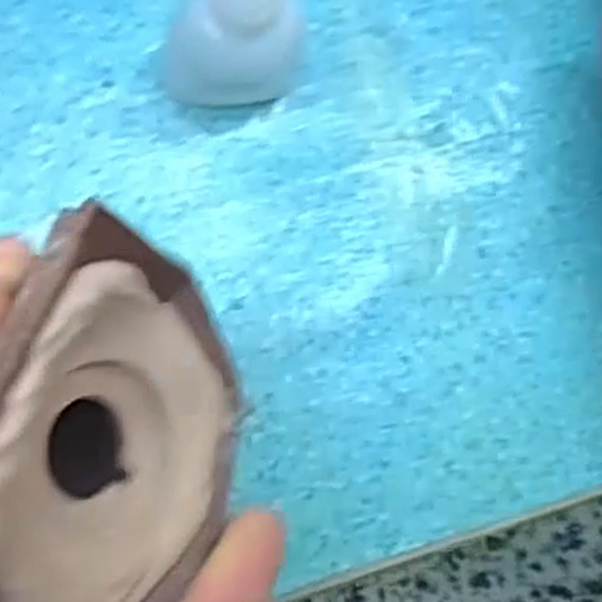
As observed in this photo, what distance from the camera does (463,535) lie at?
26.9cm

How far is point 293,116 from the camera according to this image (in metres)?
0.270

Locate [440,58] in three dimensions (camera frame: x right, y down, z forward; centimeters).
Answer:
(3.8, -6.7, 27.6)

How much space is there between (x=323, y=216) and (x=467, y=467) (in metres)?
0.078

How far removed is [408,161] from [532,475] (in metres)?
0.092

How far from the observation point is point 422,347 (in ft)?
0.886

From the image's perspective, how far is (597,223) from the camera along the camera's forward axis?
27.8 centimetres

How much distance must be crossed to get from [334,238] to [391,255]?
0.016 metres

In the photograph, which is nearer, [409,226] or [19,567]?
[19,567]

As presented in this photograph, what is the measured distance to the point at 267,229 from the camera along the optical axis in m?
0.266

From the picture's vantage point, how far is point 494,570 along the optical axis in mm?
453

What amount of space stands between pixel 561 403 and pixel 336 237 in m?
0.077

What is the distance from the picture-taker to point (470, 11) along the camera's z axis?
278mm

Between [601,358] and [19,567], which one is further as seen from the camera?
[601,358]

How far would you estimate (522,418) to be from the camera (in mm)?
273

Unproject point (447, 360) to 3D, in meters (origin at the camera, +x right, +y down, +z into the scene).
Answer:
(0.039, 0.016, 0.271)

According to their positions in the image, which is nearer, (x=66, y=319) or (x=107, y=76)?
(x=66, y=319)

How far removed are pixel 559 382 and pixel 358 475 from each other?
2.39 inches

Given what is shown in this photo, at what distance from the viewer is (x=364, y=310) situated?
0.268 meters

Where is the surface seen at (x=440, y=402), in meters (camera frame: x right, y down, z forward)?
(0.037, 0.028, 0.270)

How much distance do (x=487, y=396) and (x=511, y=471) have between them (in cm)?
2.1
